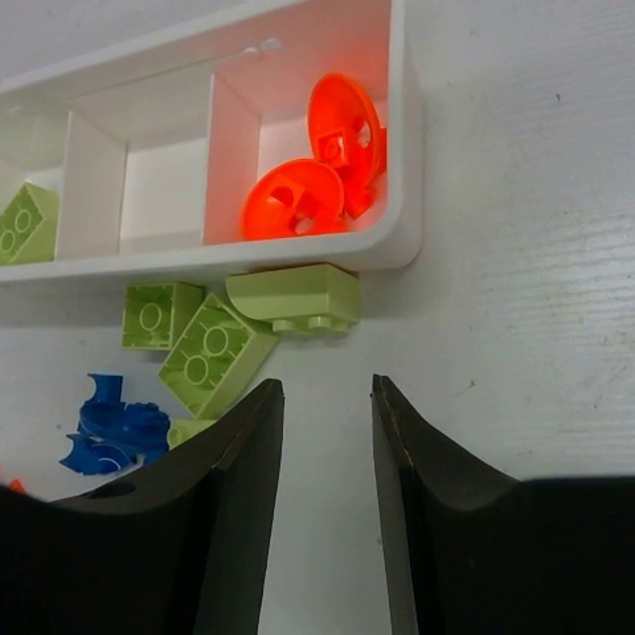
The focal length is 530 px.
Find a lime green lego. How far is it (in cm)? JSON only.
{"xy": [314, 298], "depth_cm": 20.2}
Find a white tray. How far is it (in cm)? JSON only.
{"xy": [152, 132], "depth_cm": 27.3}
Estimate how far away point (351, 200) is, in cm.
22.0
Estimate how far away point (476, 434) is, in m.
0.202
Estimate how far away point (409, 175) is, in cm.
18.2
